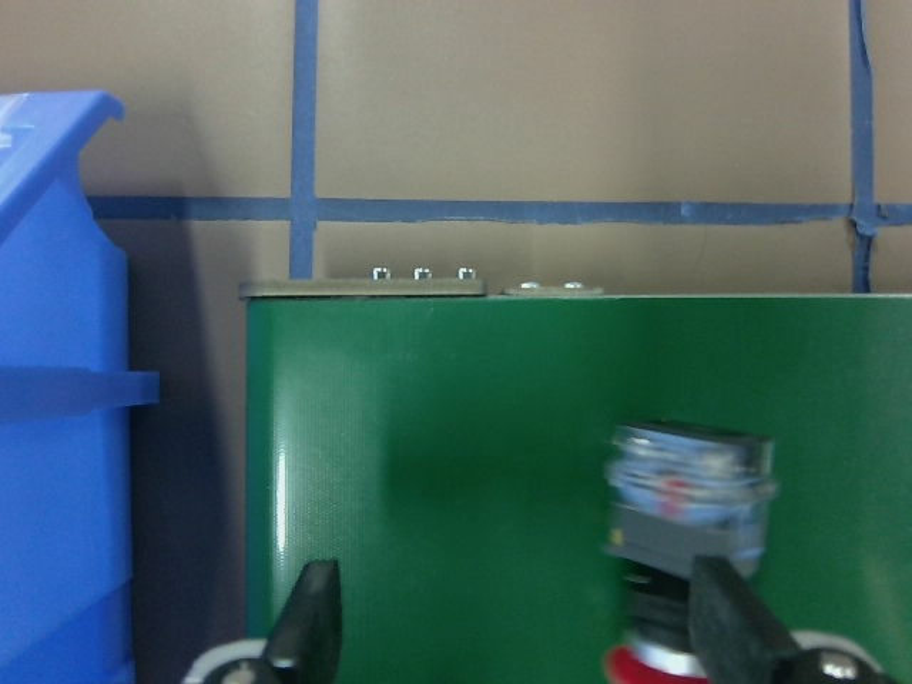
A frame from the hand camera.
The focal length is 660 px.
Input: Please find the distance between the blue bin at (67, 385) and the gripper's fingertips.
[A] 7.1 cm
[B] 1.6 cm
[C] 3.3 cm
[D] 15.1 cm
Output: [D] 15.1 cm
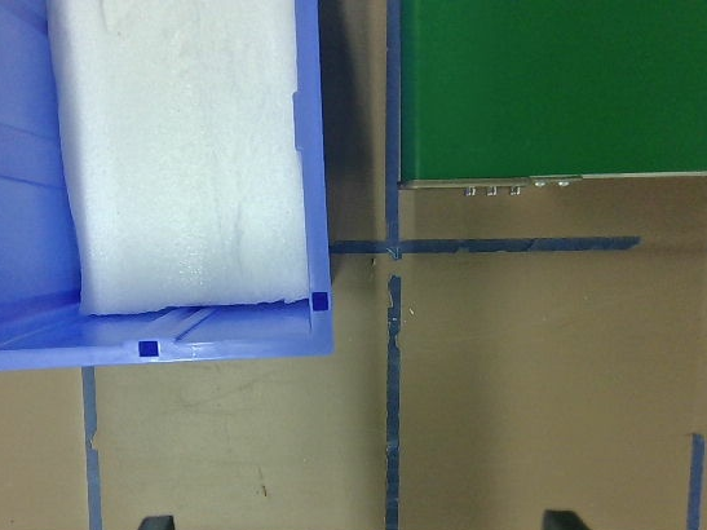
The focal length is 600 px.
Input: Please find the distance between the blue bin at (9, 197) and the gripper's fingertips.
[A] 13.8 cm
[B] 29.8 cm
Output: [B] 29.8 cm
